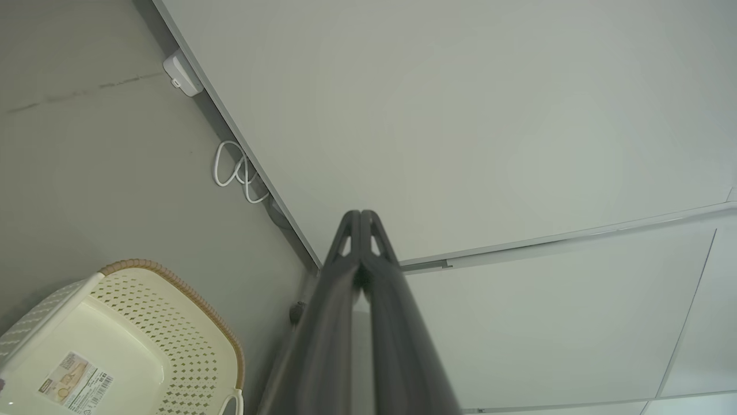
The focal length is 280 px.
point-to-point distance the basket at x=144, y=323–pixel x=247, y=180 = 0.452m
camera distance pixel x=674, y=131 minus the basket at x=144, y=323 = 0.181m
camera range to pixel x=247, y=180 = 0.792m
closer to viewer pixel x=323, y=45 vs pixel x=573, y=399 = pixel x=323, y=45
